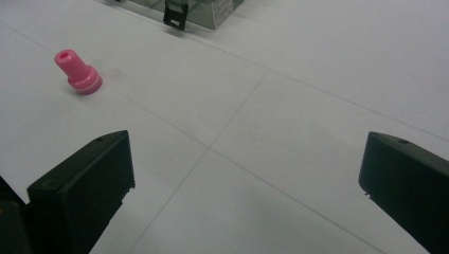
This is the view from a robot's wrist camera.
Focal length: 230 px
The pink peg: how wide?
2.3 cm

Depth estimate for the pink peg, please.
19.8 cm

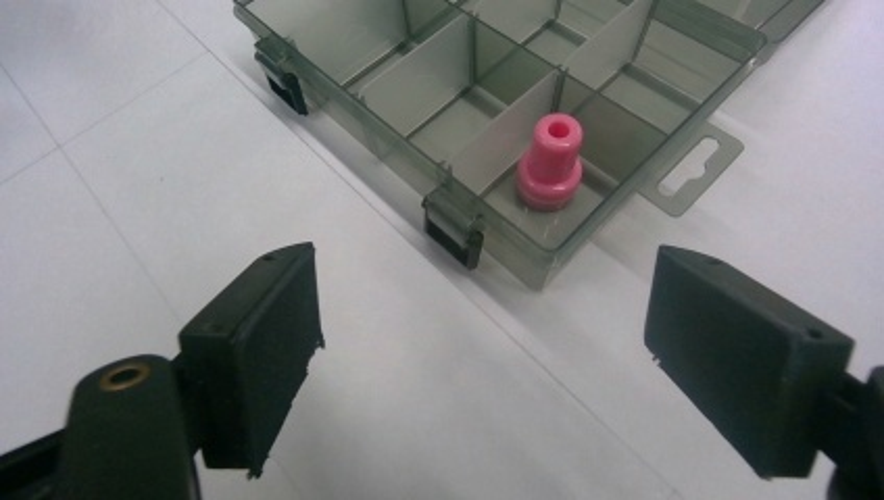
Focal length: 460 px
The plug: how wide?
2.5 cm

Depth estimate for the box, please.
19.8 cm

